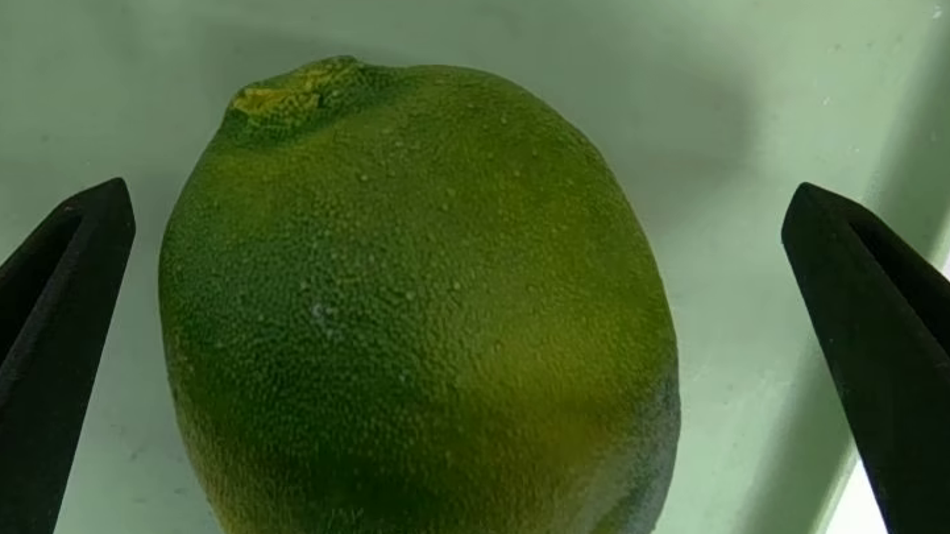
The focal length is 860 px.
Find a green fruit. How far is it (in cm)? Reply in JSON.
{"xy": [423, 351], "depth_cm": 8.1}
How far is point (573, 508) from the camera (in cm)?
8.6
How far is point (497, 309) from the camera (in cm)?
8.2
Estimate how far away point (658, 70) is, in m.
0.137
